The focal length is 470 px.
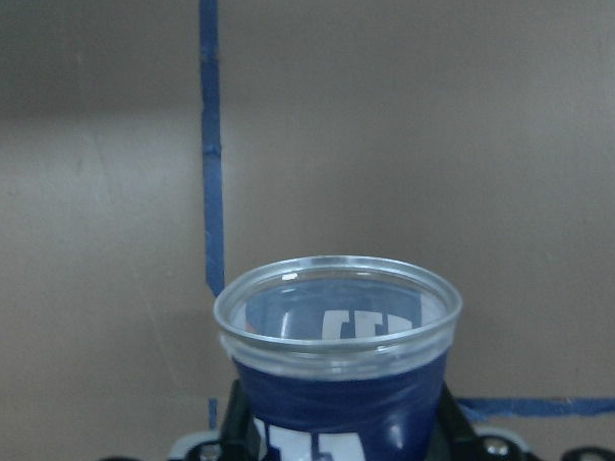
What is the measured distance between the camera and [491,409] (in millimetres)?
246

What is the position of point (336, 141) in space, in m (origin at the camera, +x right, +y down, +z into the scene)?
(0.015, -0.047, 0.251)

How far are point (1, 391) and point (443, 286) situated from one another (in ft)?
0.794

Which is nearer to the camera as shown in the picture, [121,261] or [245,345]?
[245,345]

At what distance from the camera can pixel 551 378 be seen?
246 mm

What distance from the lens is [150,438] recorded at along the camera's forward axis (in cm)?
25.0

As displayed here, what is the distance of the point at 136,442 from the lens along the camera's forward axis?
0.250 metres

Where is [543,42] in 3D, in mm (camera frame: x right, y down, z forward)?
(125, -100, 250)

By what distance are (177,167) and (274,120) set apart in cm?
5.8

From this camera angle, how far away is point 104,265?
0.830ft

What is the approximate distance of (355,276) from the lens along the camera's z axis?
6.85 inches

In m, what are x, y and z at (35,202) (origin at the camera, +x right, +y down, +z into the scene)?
(-0.148, -0.015, 0.255)

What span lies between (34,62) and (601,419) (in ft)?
1.177

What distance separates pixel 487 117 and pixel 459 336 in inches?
4.59

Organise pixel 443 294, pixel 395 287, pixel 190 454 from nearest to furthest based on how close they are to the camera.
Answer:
pixel 190 454 < pixel 395 287 < pixel 443 294

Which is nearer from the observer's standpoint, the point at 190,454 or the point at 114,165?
the point at 190,454

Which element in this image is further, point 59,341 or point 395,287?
point 59,341

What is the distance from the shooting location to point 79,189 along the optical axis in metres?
0.254

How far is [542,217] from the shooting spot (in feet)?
0.813

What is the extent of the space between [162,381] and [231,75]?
0.168 metres

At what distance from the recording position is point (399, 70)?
9.89 inches

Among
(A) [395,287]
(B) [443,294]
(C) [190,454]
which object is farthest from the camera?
(B) [443,294]

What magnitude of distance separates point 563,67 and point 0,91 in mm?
305
